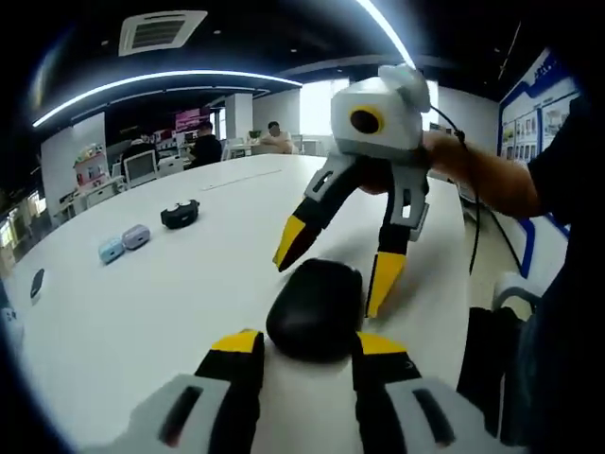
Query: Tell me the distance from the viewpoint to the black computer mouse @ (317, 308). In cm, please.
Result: 11.4cm
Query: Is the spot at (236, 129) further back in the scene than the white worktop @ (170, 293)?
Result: yes
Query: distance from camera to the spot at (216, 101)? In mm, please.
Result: 4997mm
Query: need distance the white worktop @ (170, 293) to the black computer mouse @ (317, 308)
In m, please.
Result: 0.145m
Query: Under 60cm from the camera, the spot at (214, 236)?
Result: yes
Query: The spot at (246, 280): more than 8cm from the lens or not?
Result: yes
